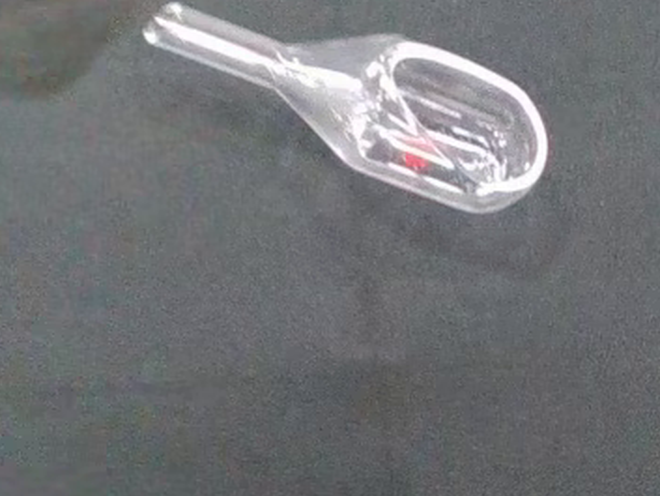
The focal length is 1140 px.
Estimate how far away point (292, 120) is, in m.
0.31
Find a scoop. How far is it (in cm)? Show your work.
Location: (414, 115)
Edges: (153, 17), (543, 165)
Span in the image = √((543 − 153)² + (165 − 17)²) = 417 px
Physical span ≈ 11.6 cm
Depth = focal length × physical span / span in the image = 1140 × 11.6 / 417 = 31.7 cm
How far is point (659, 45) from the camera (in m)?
0.35
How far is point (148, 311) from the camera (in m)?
0.28
